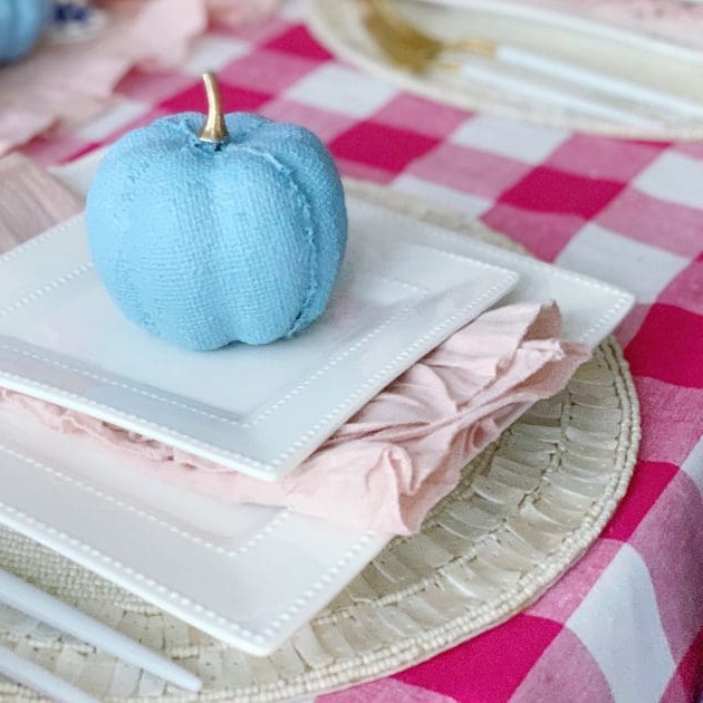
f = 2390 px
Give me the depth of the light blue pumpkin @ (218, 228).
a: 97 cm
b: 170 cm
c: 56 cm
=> a
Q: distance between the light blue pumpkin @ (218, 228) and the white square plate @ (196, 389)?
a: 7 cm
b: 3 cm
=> a
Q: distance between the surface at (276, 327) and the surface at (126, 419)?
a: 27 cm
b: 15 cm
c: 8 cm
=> c
